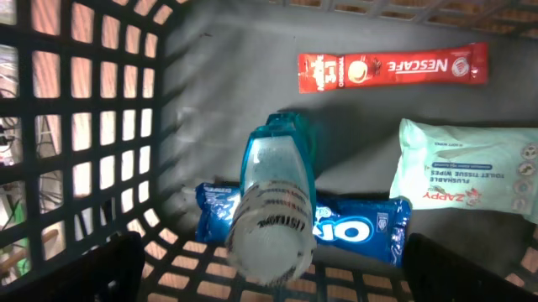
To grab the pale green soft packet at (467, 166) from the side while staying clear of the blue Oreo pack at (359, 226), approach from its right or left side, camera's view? right
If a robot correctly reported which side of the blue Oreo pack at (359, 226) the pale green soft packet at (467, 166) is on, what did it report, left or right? right
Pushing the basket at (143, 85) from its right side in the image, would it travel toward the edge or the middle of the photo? the edge
